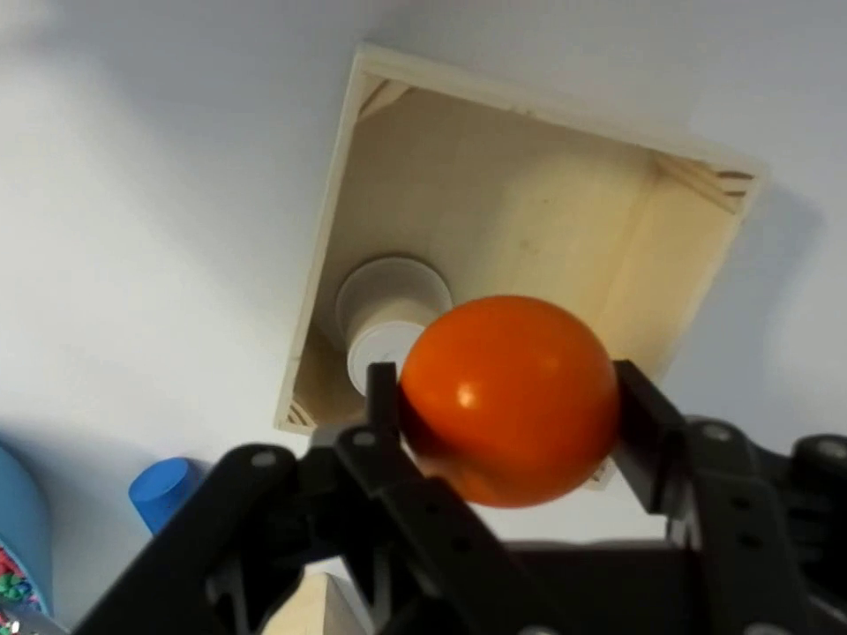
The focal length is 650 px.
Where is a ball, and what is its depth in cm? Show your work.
Pixel: (510, 401)
Endpoints: (500, 296), (521, 507)
Size in the image = √((521 - 500)² + (507 - 296)²) = 212 px
Physical size ≈ 4.7 cm
Distance = focal length · physical size / size in the image = 650 · 4.7 / 212 = 14.4 cm
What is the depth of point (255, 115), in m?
0.243
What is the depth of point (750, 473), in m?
0.107
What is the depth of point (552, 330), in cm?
14.1
